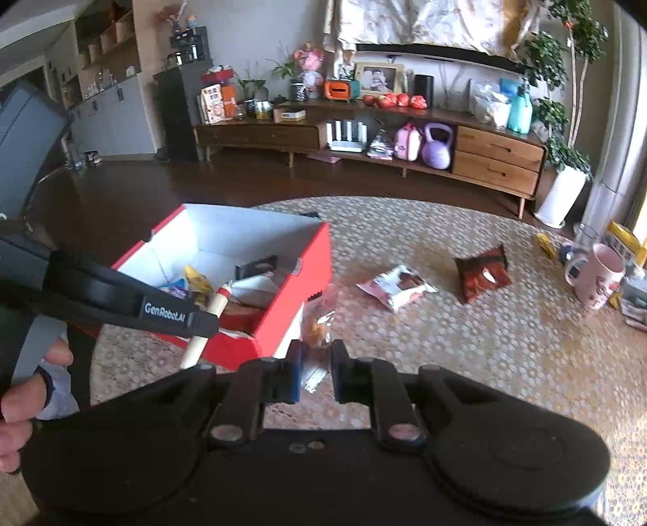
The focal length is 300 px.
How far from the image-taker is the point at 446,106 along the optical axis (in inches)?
61.72

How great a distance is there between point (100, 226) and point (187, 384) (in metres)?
2.374

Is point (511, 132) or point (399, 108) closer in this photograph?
point (511, 132)

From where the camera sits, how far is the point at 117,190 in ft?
7.388

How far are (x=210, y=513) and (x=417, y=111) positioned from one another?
1.824 meters

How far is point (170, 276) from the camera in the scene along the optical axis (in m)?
0.503

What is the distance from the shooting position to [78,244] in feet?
5.463

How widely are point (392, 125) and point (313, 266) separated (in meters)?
1.733

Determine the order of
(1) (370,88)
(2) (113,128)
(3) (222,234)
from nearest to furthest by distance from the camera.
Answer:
(3) (222,234) < (1) (370,88) < (2) (113,128)

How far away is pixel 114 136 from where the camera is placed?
9.034ft

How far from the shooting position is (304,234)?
1.454ft

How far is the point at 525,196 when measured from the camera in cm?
135.8

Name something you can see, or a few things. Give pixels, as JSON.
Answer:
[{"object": "clear orange snack packet", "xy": [318, 324]}]

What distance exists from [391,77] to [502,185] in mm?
972

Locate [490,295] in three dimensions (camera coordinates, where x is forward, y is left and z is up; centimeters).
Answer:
(43.3, -28.2, -3.2)

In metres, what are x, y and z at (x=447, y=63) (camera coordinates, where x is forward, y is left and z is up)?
(1.378, -0.799, 1.297)

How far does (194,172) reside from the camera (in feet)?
7.295
